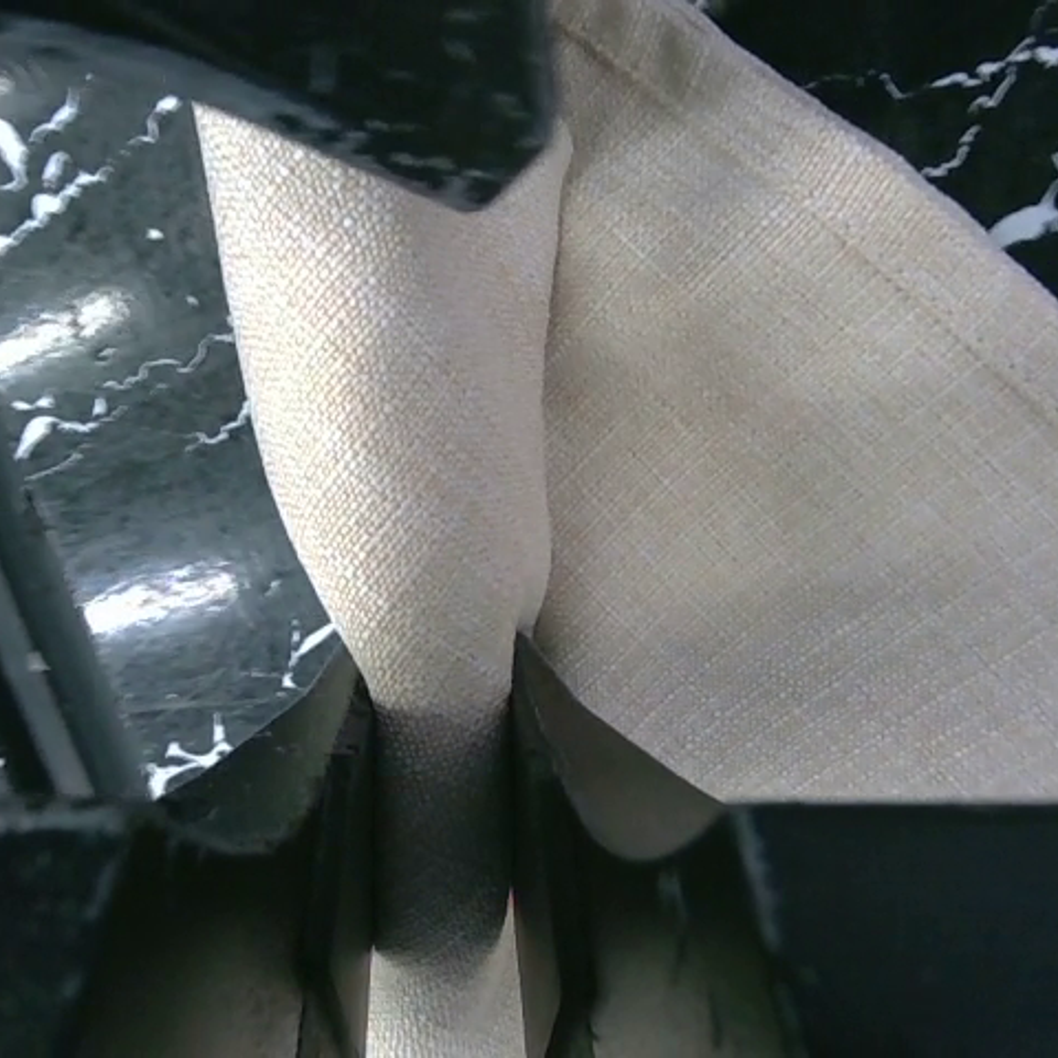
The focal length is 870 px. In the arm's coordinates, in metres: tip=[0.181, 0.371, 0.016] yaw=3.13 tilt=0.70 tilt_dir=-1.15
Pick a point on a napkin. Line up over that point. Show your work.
Napkin: pixel (406, 441)
Spot straight below the gripper: (458, 637)
Error right in the picture: about 0.008 m, after correcting for the viewing angle (in raw pixels, the point is left of the landing spot)
Error up in the picture: about 0.041 m
Picture right, in the arm's axes = (cos(yaw), sin(yaw)) = (cos(3.13), sin(3.13)) = (-1.000, 0.012)
Picture up, in the arm's axes = (-sin(yaw), cos(yaw)) = (-0.012, -1.000)
Move = error right * picture right + error up * picture up = 0.008 * (-1.000, 0.012) + 0.041 * (-0.012, -1.000) = (-0.008, -0.041) m
Target = tip + move = (0.181, 0.371) + (-0.008, -0.041) = (0.173, 0.330) m
Distance to move = sqrt((-0.008)^2 + (-0.041)^2) = 0.042 m
Lined up before the move (within 0.02 m)? 0.042 >= 0.02, so no
